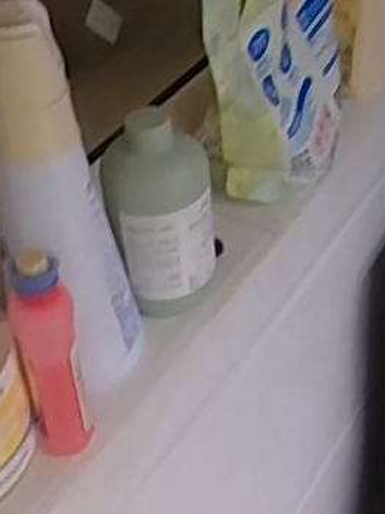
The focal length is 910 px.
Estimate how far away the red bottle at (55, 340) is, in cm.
51.8
